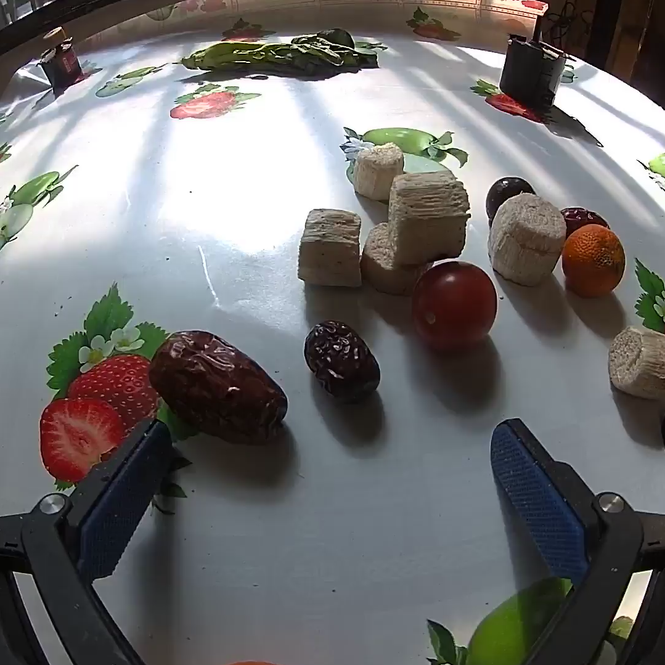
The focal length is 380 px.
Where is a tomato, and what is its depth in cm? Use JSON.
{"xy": [455, 302], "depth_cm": 11.3}
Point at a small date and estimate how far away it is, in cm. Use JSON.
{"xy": [339, 358], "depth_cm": 11.1}
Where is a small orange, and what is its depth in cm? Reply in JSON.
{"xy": [592, 252], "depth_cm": 12.8}
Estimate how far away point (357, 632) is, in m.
0.076
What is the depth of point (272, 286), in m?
0.147
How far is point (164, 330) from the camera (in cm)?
13.5
